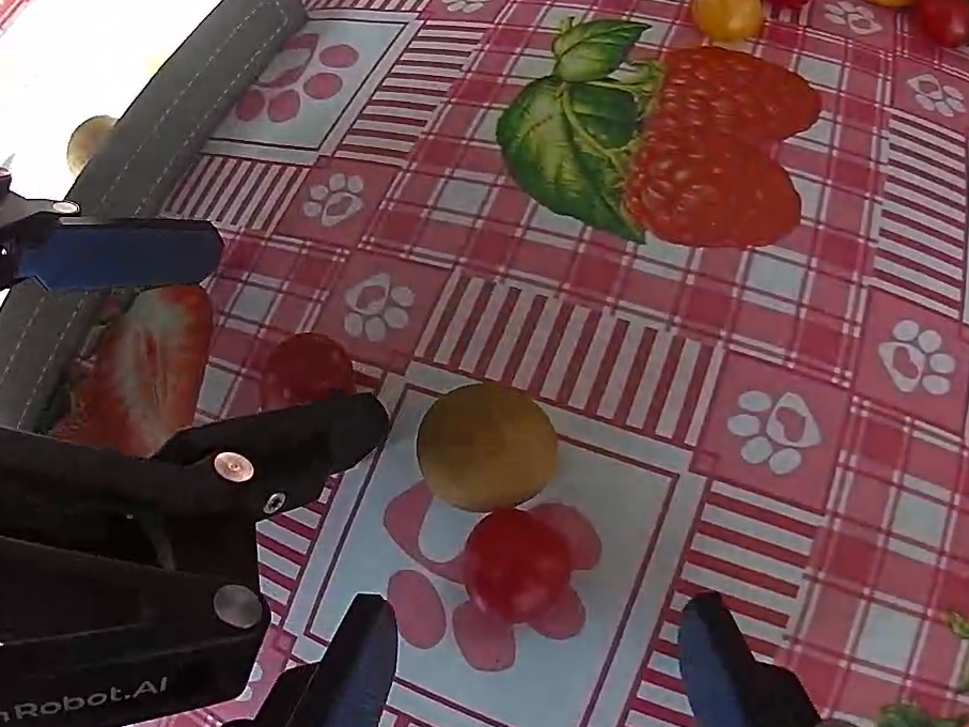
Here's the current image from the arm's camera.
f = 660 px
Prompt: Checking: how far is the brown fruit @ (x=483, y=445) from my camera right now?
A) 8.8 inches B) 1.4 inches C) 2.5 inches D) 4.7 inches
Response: D

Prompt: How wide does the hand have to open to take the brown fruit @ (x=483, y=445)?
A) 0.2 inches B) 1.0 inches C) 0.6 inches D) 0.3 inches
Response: B

